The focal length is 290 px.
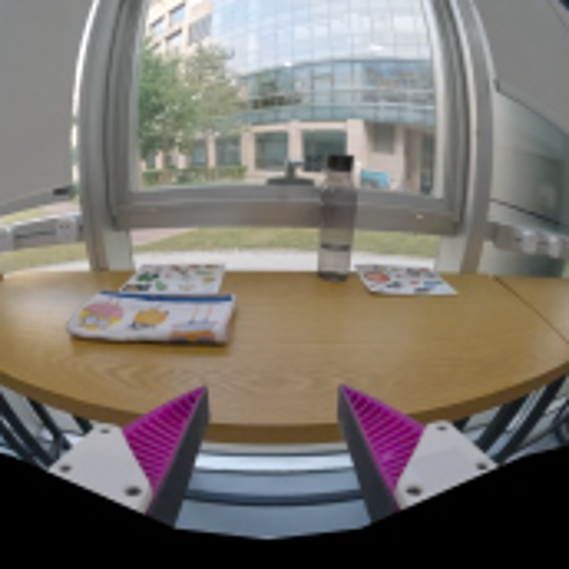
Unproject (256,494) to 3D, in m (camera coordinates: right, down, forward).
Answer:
(-0.091, 0.779, 0.856)

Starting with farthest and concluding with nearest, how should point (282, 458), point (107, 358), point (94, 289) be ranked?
point (282, 458), point (94, 289), point (107, 358)

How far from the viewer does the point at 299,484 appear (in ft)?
3.074

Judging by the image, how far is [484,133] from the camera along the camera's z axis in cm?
51.3

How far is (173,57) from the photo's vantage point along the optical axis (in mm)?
514

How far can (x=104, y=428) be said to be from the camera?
89 millimetres

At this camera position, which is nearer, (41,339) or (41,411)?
(41,339)

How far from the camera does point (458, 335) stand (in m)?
0.410

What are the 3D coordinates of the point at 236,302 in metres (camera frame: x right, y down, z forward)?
(-0.084, 0.032, 0.504)

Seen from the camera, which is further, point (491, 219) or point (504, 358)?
point (491, 219)

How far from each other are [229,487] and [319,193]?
107.6 centimetres

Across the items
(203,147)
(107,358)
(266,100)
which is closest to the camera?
(107,358)

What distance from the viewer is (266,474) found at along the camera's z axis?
3.217ft

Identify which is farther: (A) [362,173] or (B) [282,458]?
(B) [282,458]

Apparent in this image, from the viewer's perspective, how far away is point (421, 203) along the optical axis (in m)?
0.666

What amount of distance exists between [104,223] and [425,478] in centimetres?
74.5

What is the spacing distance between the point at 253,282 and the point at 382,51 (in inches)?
26.62

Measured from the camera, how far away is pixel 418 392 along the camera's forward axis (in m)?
0.307

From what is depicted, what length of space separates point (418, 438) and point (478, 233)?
725 millimetres

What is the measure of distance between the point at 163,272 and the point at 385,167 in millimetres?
593

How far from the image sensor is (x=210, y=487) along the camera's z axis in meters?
0.892

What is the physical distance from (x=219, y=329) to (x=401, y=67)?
0.755 metres

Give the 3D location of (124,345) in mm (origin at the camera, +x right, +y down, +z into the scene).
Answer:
(-232, 91, 369)
